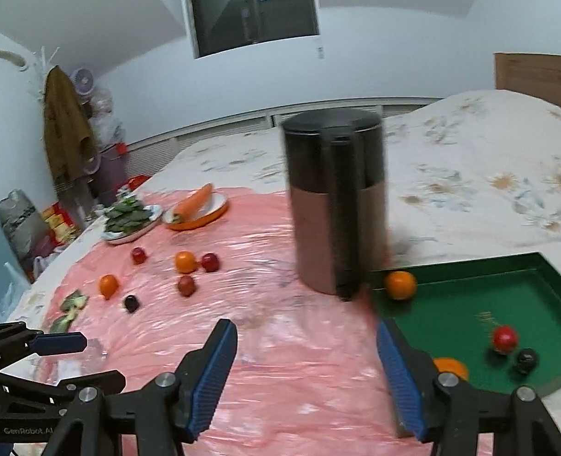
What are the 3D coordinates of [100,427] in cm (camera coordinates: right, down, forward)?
(-5.2, 5.2, 5.2)

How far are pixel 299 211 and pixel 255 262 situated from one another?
14.8 cm

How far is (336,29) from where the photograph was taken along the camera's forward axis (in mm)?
1617

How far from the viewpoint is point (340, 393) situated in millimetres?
225

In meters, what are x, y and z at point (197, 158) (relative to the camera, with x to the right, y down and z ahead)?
(-0.377, -0.315, 1.224)

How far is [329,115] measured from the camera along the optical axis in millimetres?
326

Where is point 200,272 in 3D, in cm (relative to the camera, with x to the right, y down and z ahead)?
(-13.8, 7.5, 47.2)

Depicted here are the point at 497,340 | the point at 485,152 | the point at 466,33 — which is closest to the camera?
the point at 497,340

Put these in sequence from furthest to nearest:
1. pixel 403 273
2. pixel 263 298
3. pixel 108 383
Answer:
pixel 263 298 > pixel 403 273 > pixel 108 383

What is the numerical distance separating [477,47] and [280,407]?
2475 millimetres

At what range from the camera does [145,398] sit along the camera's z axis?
6.4 centimetres

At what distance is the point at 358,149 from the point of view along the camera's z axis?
9.41 inches

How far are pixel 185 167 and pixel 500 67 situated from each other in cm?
187.4

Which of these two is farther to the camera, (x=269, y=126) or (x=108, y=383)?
(x=269, y=126)

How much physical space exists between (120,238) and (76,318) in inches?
10.20

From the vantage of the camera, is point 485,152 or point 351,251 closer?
point 351,251

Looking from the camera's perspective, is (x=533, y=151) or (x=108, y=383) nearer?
(x=108, y=383)

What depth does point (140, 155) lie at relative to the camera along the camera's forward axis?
222.3cm

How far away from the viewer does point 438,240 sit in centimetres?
42.4

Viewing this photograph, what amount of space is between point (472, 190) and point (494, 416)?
661 mm

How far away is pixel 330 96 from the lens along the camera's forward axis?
6.170ft

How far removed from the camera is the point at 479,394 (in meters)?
0.059

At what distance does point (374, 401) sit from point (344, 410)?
3.1 cm
